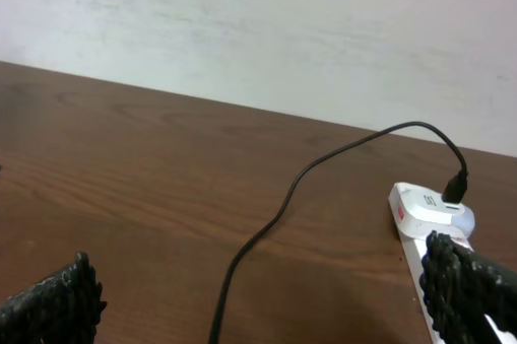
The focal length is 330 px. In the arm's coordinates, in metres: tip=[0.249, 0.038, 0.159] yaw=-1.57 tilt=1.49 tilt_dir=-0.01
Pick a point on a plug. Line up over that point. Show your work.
Plug: at (455, 188)
Going straight down, the gripper lands: below the picture
Gap right in the picture ≈ 0.215 m
Gap up in the picture ≈ 0.207 m
Picture right, in the arm's axes = (cos(yaw), sin(yaw)) = (cos(-1.57), sin(-1.57)) = (0.001, -1.000)
Picture up, in the arm's axes = (-sin(yaw), cos(yaw)) = (1.000, 0.001)
Move = gap right * picture right + gap up * picture up = 0.215 * (0.001, -1.000) + 0.207 * (1.000, 0.001) = (0.207, -0.215) m
Goal = tip + move = (0.249, 0.038) + (0.207, -0.215) = (0.456, -0.177) m
Length of the move = sqrt(0.207^2 + (-0.215)^2) = 0.298 m
Lined up before moving (within 0.02 m)? 0.298 >= 0.02, so no
